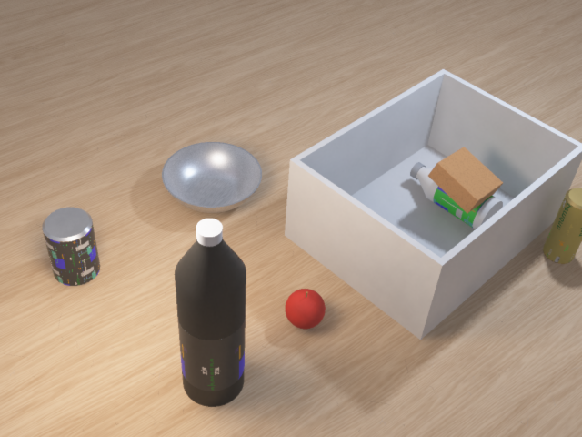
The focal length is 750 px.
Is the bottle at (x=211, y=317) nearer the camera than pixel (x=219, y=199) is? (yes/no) Yes.
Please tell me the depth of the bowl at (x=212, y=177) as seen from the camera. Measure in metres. 1.39 m.
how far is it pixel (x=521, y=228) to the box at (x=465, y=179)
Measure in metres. 0.12 m.
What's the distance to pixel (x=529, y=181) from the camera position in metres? 1.36 m.
